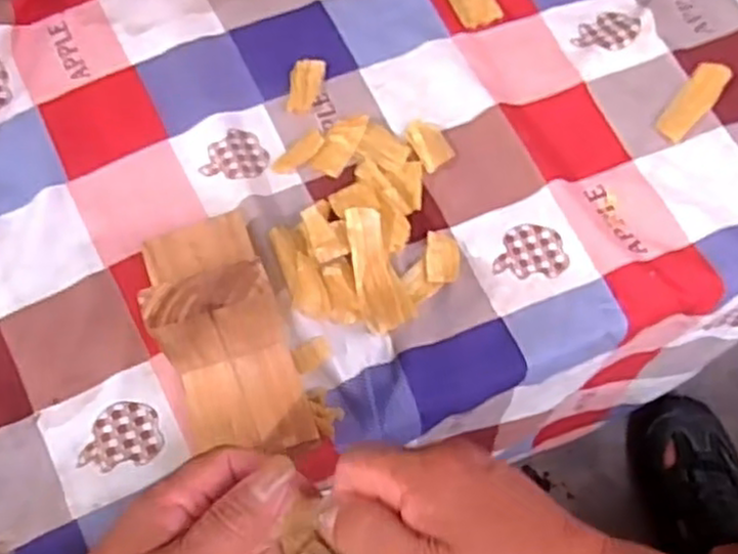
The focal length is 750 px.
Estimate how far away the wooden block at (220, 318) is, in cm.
43.7
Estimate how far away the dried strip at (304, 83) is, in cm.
55.5
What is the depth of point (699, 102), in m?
0.549
